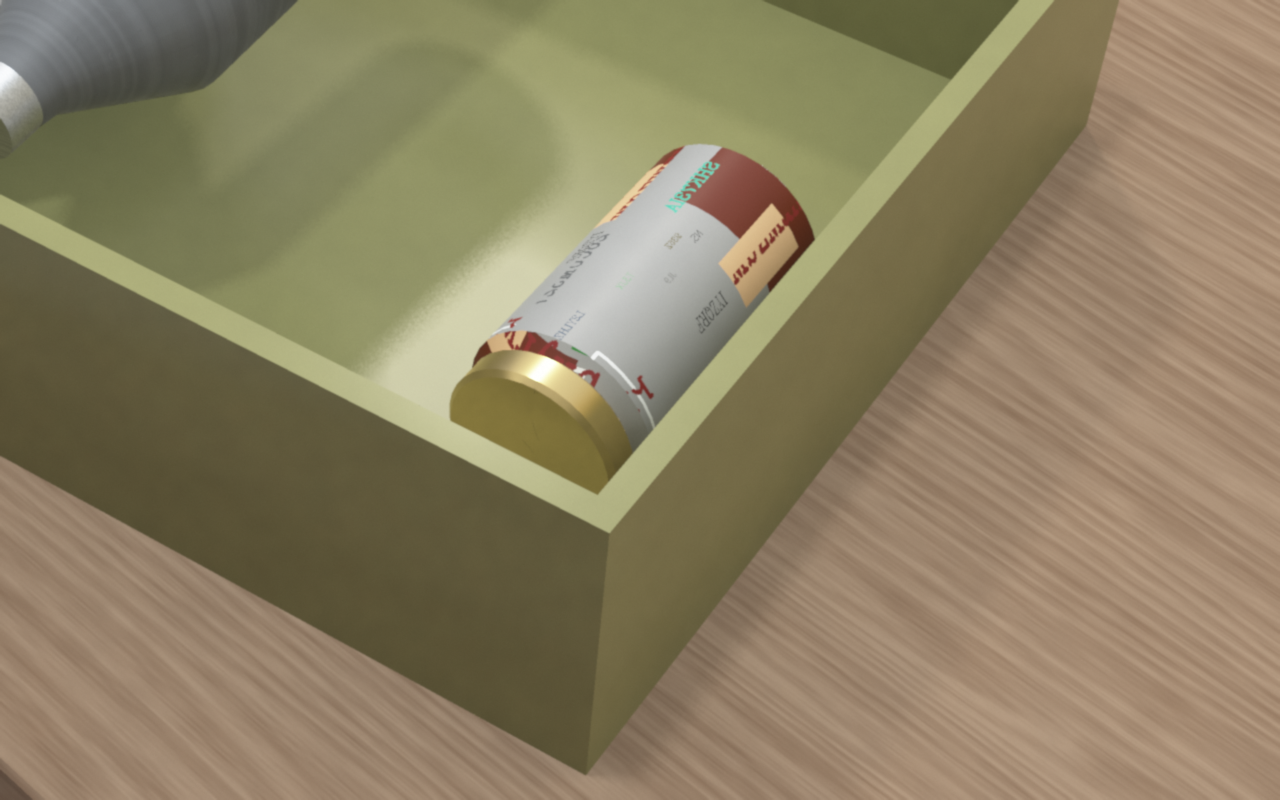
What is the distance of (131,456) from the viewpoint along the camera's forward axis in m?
0.830

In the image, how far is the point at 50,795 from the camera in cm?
78.2

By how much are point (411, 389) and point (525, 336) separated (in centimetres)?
8.9

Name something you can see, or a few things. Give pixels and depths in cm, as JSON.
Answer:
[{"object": "jar", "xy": [633, 314], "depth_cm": 84.3}]

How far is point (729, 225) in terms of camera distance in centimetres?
87.9

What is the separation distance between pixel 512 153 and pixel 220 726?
299mm

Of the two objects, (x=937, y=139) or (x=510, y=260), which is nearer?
(x=937, y=139)

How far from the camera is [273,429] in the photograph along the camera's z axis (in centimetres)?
77.5

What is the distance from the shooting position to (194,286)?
93.9 cm

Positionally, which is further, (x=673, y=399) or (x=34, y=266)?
(x=673, y=399)

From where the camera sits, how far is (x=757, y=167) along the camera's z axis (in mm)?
899

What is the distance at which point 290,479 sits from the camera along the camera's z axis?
78.7cm

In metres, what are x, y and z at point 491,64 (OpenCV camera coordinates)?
(-0.062, -0.141, 1.044)

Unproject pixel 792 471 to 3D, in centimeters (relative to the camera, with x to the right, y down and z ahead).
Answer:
(5.3, 2.5, 86.7)

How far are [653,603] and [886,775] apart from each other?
0.324 feet

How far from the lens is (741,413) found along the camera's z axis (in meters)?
0.781

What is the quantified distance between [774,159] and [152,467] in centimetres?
31.1

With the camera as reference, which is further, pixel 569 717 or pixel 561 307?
pixel 561 307
